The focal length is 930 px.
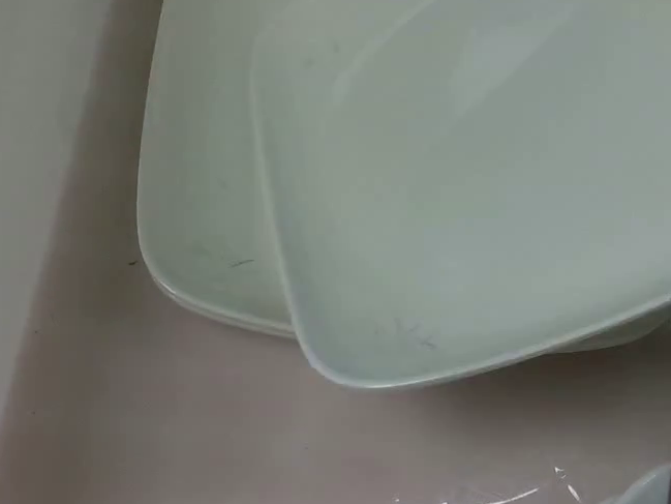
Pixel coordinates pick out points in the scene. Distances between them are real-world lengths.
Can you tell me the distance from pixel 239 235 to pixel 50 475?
12.0cm

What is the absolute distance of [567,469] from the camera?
384 mm

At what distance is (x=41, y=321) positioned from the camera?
396 millimetres

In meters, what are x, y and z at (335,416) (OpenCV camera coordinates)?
(0.000, 0.068, 0.386)

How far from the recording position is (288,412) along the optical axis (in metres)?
0.385

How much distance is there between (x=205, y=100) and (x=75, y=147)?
6.3cm

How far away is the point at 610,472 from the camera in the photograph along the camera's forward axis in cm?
38.5

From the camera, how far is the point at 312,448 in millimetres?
379

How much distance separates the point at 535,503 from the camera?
0.376 meters

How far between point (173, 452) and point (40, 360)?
0.067 m

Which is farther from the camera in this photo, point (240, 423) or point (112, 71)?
point (112, 71)

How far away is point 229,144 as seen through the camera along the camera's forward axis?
1.374 feet

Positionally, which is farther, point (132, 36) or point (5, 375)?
point (132, 36)

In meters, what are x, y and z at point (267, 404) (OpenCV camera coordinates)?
(-0.028, 0.063, 0.386)

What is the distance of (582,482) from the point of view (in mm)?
382

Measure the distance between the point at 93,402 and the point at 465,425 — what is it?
0.498ft

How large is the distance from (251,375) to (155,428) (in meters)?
0.044

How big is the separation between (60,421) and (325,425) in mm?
104

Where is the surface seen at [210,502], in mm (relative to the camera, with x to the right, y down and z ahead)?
(-48, 97, 365)

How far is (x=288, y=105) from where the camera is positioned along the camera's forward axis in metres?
0.413
